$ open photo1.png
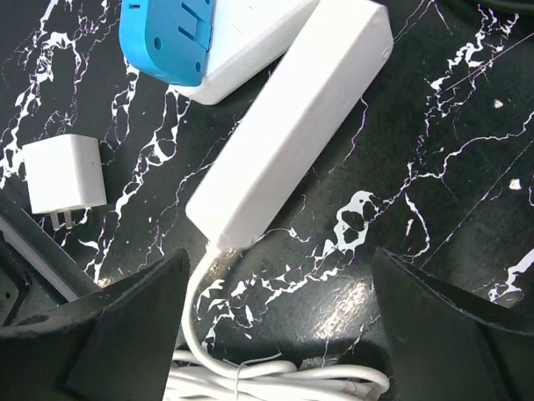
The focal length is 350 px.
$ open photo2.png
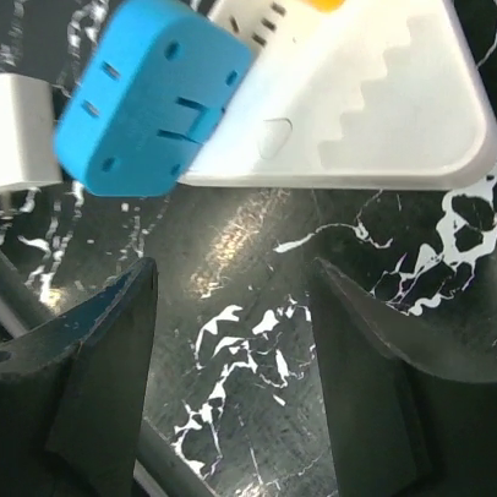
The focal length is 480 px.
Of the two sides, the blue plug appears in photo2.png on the left.
